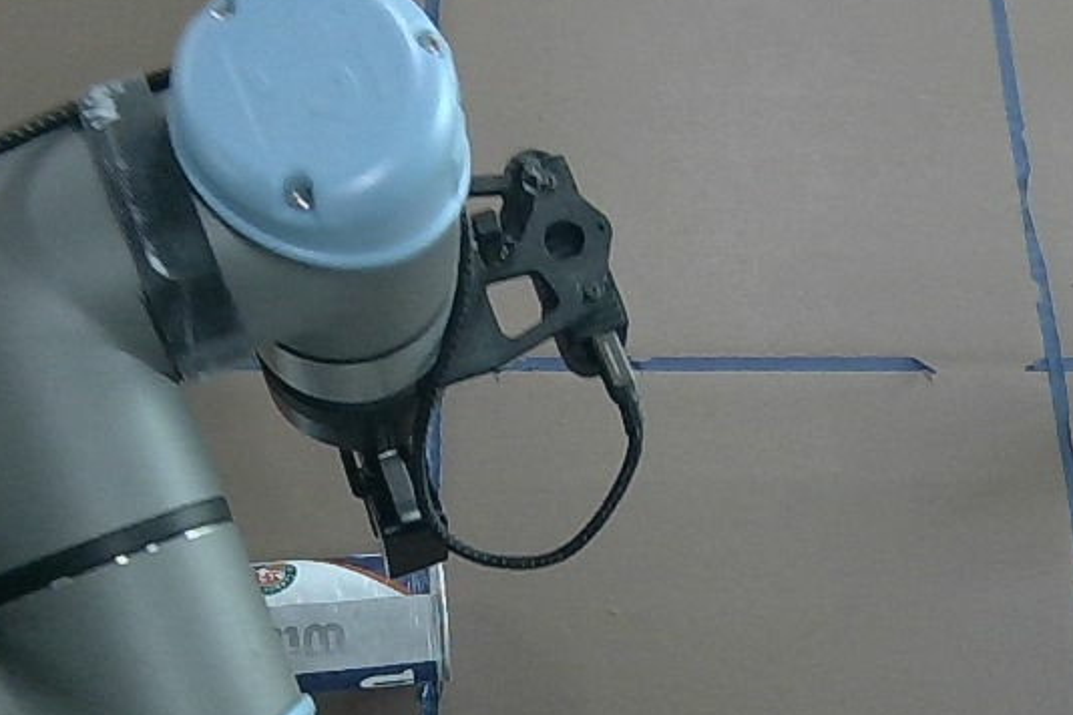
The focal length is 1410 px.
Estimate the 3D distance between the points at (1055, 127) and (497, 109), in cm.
38.5
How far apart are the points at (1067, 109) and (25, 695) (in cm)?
86.9
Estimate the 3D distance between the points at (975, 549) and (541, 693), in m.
0.28
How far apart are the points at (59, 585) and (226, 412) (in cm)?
53.0
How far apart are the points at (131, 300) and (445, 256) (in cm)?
9.8
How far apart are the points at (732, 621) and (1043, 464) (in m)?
0.23
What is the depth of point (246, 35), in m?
0.36
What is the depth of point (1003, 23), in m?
0.99
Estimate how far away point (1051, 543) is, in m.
0.85
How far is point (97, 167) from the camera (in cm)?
37.0
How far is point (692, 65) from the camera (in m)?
0.98
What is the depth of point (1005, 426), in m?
0.89
